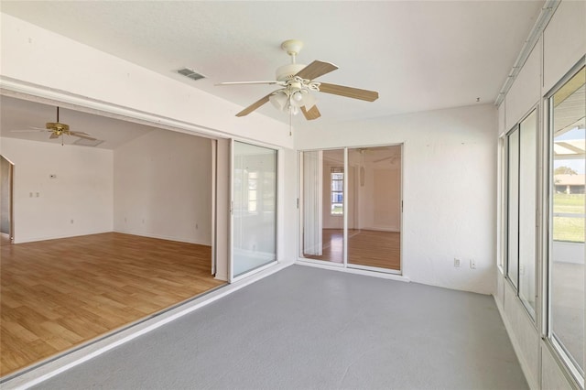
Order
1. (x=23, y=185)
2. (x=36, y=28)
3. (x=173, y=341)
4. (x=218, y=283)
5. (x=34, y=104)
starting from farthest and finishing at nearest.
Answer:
(x=23, y=185) → (x=34, y=104) → (x=218, y=283) → (x=173, y=341) → (x=36, y=28)

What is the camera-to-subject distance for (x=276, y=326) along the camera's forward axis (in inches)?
111

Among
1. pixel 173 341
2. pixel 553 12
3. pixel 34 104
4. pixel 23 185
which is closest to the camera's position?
pixel 553 12

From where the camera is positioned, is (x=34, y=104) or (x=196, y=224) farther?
(x=196, y=224)

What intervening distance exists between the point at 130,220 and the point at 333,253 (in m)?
6.38

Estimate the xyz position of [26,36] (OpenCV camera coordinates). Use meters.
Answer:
(-1.87, -1.11, 1.96)

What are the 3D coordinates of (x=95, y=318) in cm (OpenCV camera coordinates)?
(-207, 129, 293)

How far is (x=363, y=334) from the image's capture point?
2672 millimetres

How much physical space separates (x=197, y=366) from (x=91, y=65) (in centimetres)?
260

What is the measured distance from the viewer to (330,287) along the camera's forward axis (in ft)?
12.9

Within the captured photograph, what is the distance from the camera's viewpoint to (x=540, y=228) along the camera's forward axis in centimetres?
188

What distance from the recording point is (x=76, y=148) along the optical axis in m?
7.88

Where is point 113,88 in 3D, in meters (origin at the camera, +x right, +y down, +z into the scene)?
(-1.59, -0.95, 2.48)

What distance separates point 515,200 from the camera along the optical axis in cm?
285

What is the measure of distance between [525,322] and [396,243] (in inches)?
101

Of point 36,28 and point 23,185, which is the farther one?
point 23,185

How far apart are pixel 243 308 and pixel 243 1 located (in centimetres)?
295

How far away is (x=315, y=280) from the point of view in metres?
4.26

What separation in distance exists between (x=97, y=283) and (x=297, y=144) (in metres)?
3.85

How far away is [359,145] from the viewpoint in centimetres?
466

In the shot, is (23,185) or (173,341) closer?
(173,341)

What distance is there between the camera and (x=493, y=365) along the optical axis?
2.23 meters

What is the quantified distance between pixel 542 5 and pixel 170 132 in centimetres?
737
